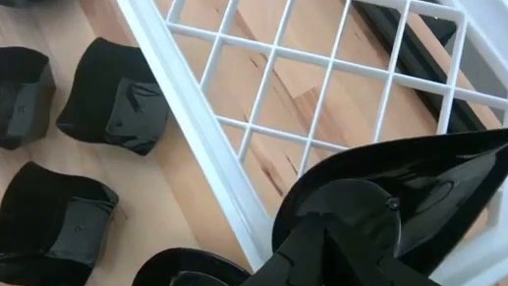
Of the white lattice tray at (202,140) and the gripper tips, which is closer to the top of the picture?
The white lattice tray at (202,140) is closer to the top edge than the gripper tips.
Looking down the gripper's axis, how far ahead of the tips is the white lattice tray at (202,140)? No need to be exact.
2 cm along the approach axis.
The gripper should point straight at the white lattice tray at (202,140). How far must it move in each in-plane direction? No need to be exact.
4 cm left and 2 cm up.
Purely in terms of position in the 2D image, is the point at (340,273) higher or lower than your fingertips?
The point at (340,273) is lower in the 2D image.
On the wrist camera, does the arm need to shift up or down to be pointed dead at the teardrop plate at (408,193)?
Up in the wrist-cam view.
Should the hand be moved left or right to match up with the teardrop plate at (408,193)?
Right.
